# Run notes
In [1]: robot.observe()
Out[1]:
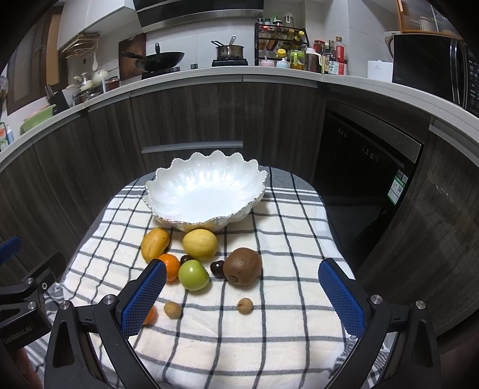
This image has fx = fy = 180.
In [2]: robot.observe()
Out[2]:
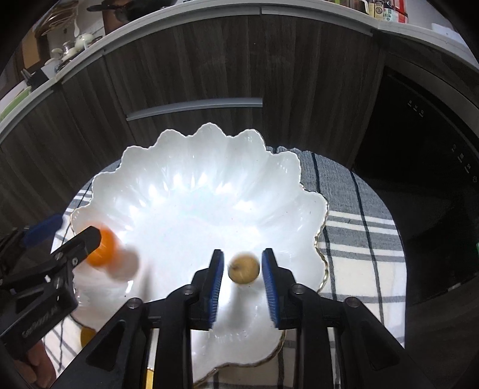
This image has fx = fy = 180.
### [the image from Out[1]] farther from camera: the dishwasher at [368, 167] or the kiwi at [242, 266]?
The dishwasher

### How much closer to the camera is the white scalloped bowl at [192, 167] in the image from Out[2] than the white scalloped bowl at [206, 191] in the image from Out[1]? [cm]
22.6 cm

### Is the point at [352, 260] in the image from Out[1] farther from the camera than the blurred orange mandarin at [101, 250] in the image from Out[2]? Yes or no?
Yes

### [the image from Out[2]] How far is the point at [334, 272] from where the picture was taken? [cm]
17.5 cm

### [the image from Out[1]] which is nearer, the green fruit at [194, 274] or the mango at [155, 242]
The green fruit

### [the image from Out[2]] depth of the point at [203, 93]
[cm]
55.1 cm

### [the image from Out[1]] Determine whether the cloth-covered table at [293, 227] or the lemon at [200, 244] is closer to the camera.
The lemon

